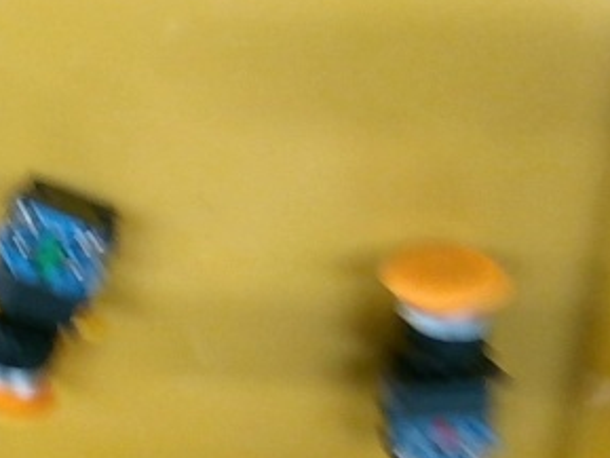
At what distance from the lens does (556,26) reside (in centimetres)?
28.0

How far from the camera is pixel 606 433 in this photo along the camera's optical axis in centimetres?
31.6

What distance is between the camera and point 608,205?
30.1 cm

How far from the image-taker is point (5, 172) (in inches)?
10.98

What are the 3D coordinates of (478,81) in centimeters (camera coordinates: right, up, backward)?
(5.7, 4.9, -28.3)

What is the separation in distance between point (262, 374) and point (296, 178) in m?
0.080

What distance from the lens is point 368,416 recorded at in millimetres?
325

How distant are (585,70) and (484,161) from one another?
1.72 inches

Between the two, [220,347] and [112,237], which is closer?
[112,237]

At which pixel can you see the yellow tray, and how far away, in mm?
[243, 85], 277 mm

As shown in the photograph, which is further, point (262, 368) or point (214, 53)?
point (262, 368)

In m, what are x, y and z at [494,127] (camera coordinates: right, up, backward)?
(0.064, 0.034, -0.290)

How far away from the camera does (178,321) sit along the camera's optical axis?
304mm

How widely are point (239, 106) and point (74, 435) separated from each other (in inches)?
5.81

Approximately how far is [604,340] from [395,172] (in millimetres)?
103

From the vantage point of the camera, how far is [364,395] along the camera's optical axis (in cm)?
32.2

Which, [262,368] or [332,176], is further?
[262,368]

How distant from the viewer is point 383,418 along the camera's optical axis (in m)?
0.326
